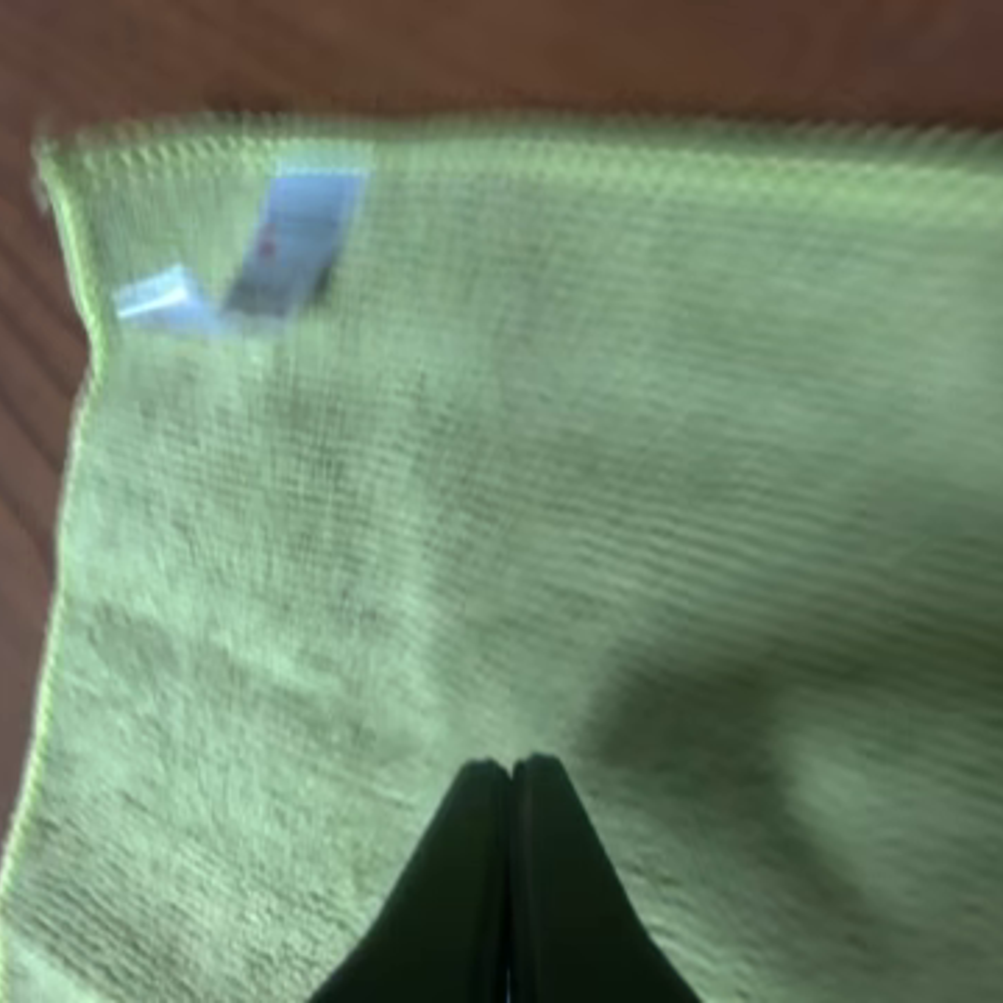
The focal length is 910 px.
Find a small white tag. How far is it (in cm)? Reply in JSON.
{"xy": [307, 207], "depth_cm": 13.7}
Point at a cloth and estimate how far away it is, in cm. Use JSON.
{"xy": [798, 472], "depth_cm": 10.3}
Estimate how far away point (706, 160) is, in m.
0.107
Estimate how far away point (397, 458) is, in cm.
13.0
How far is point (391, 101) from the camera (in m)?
0.131
